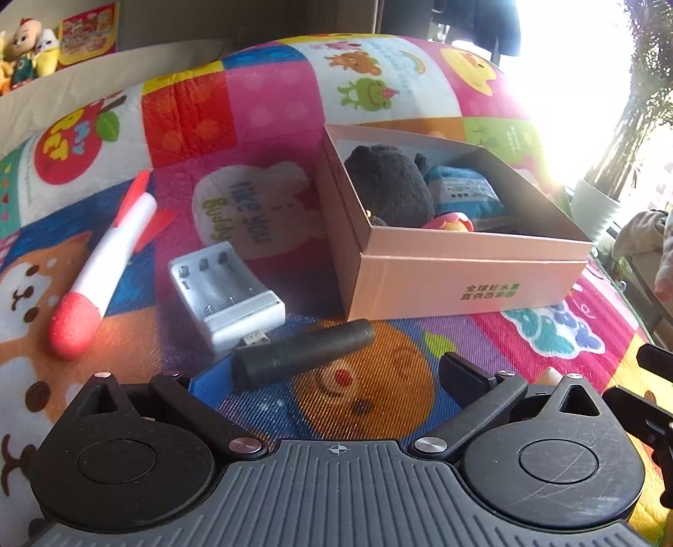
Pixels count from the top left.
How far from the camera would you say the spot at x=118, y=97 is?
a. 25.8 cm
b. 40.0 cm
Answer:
a.
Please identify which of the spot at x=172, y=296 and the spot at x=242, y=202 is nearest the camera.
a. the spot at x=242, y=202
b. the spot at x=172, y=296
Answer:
b.
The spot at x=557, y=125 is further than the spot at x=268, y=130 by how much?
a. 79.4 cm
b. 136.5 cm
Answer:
b.
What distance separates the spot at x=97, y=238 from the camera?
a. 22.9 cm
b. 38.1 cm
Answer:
a.
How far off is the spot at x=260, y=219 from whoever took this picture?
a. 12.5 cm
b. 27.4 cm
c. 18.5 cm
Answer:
b.
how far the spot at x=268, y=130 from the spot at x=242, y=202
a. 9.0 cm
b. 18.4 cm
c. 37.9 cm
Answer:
a.
